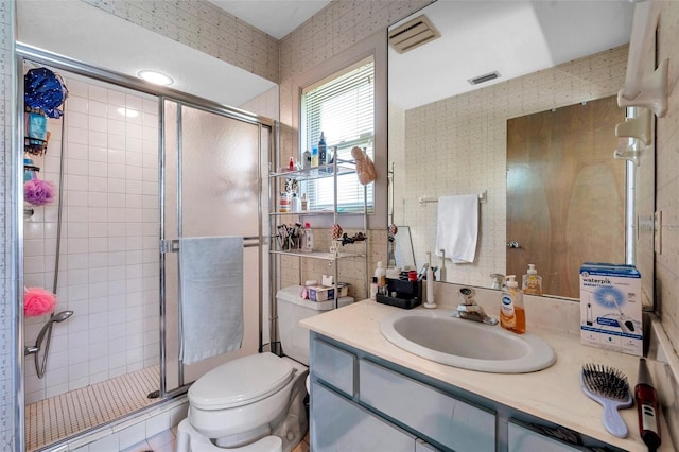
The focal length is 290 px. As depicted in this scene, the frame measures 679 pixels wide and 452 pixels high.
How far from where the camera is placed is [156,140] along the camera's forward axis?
2414mm

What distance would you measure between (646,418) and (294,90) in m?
2.23

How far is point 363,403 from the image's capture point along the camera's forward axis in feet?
3.24

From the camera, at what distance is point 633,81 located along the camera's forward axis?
1.98 ft

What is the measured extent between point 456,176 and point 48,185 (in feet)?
7.72

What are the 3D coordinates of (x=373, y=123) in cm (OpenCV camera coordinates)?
(19, -57, 160)

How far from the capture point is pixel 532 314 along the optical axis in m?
1.09

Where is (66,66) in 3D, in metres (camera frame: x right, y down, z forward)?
(-1.24, -0.72, 1.31)

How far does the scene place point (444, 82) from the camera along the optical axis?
133cm

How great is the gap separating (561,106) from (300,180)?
1.47 meters

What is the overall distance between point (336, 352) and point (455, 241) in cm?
71

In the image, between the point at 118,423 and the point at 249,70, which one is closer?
the point at 118,423

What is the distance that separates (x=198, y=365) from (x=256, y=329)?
1.31ft

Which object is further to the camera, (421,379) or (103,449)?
(103,449)

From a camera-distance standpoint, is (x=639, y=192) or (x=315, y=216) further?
(x=315, y=216)

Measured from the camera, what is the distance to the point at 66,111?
6.52 ft

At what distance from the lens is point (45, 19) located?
1436 mm

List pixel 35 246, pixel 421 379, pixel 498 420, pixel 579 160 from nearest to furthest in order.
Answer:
pixel 498 420
pixel 421 379
pixel 579 160
pixel 35 246

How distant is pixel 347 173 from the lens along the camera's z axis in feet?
5.67

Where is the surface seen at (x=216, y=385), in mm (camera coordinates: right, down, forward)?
(-570, 742, 1341)

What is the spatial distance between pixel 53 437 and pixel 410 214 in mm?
2182

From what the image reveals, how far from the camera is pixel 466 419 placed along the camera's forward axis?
0.75 meters

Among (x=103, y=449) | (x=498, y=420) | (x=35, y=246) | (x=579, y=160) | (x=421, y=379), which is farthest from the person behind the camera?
(x=35, y=246)
